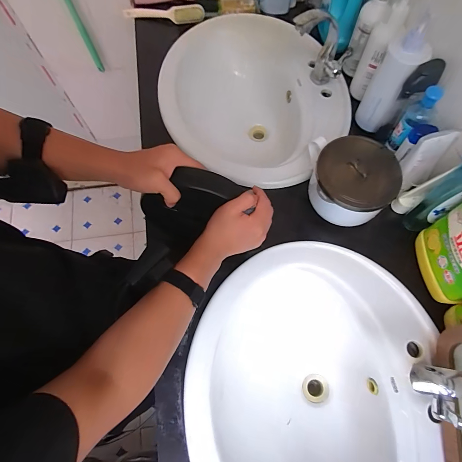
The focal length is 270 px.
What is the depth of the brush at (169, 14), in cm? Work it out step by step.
Opposite edges: (125, 16), (204, 11)
True size across the line of sight ~ 21.7 cm
Size in the image = sqrt((204 - 125)**2 + (16 - 11)**2) = 79 px
Depth = focal length * true size / size in the image = 270 * 21.7 / 79 = 74.2 cm
